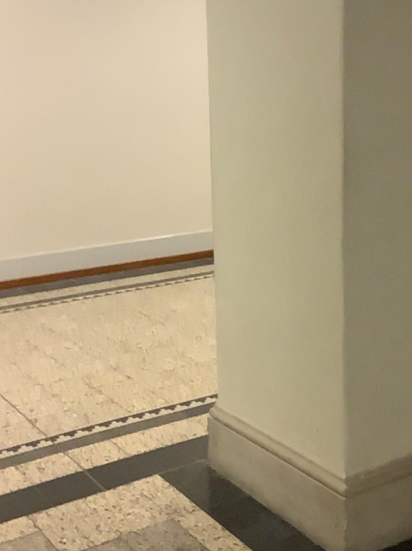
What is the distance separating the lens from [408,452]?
291 centimetres

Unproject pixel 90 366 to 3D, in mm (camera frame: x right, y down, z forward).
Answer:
(-594, 461, 4535)

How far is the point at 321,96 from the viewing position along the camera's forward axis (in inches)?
103

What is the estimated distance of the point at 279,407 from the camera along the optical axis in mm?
3072

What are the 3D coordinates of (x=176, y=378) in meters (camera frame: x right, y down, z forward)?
(-0.14, 0.50, 4.34)

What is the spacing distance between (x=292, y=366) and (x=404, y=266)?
1.70ft

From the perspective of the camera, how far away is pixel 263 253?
9.89 ft

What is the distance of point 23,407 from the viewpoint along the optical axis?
13.4 feet

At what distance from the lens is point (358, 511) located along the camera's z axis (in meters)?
2.77

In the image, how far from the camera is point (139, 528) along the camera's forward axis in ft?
9.88

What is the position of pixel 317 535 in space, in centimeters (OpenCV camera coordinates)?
(36, 84, 289)

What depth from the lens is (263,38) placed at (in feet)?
9.27

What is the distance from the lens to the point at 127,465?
348 cm

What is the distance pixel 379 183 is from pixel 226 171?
63 centimetres
